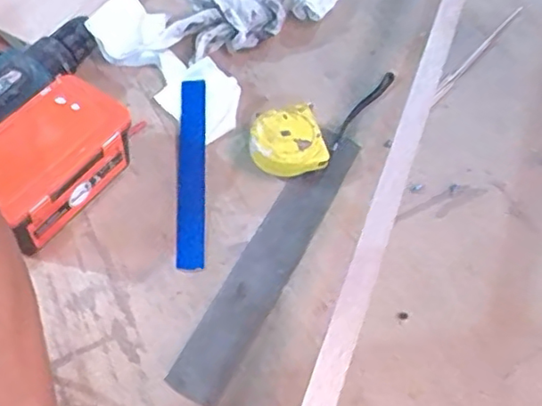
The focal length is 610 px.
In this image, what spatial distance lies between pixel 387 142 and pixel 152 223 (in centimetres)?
23.9

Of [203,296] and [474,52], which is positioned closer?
[203,296]

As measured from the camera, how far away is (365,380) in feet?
1.530

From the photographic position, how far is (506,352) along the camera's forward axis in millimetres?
482

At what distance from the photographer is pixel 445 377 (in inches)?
18.56

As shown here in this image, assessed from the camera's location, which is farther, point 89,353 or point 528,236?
point 528,236

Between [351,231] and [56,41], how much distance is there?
329 millimetres

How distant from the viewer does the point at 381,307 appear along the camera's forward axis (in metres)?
0.492

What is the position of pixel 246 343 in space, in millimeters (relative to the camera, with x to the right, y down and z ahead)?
(-19, 112, 479)

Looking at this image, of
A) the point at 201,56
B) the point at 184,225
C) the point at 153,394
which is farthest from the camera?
the point at 201,56

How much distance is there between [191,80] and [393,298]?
0.289 meters

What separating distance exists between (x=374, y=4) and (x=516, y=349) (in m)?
0.428

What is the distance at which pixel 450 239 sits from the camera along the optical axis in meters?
0.543

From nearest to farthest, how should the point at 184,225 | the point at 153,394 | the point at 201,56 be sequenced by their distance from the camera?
the point at 153,394, the point at 184,225, the point at 201,56

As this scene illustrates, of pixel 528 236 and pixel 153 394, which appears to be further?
pixel 528 236

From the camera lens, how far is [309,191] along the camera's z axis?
556 millimetres

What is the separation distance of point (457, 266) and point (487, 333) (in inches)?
2.49

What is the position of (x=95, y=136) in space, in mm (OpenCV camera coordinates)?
(-145, -55, 502)

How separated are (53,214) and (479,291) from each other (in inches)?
14.26

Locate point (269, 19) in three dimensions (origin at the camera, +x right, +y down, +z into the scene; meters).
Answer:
(-0.001, -0.193, 0.641)

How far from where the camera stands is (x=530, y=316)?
502 millimetres

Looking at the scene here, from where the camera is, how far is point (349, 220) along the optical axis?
53.9 centimetres

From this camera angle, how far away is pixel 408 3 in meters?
0.708
